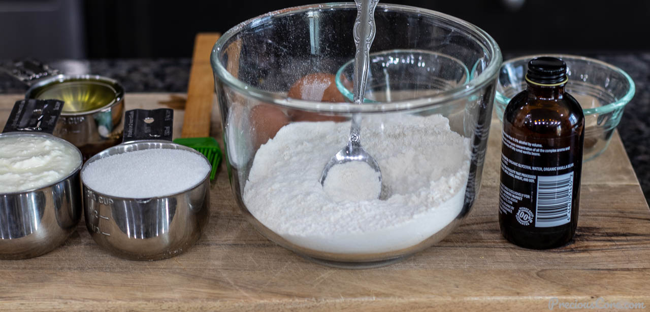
- How far does the camera sit from the glass mixing bowl at (584, 88)?
- It's about 81.5 centimetres away.
- Looking at this photo, would you say the black bottle cap at (547, 71) is nearer to the camera than the green silicone brush at (201, 103)? True or false?
- True.
- Where along the depth axis is the stainless steel measuring cup at (146, 214), counting from the camera?
- Roughly 63.5 centimetres.
- Would you say point (323, 201) or the eggshell at (315, 93) is farther from the camera?
- Looks like the eggshell at (315, 93).
- What's the camera's distance to the dark brown glass bottle at (541, 160)?
- Around 63.3 centimetres.
